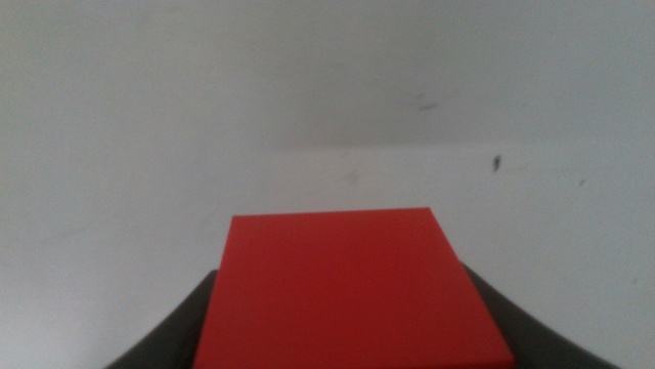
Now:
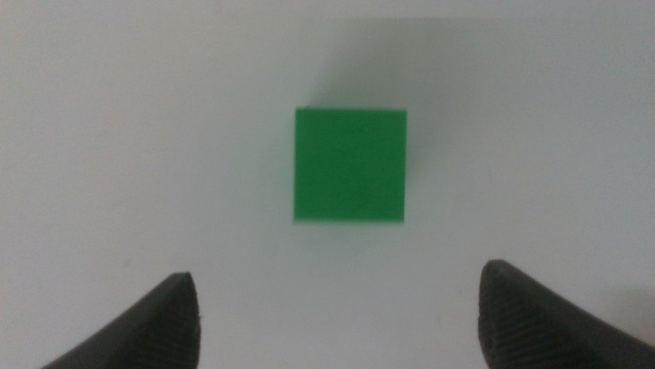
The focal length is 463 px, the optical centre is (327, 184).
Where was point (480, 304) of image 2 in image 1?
on the gripper
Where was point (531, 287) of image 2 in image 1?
on the gripper
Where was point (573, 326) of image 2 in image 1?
on the gripper
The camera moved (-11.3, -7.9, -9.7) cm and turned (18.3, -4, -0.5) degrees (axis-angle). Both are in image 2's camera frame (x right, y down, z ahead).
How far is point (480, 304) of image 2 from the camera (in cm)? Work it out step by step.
In image 1: it moves with the camera, so can't triangulate
Estimated depth ≈ 12.0 cm
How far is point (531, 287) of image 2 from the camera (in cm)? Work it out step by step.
In image 1: it moves with the camera, so can't triangulate
Estimated depth ≈ 9.9 cm
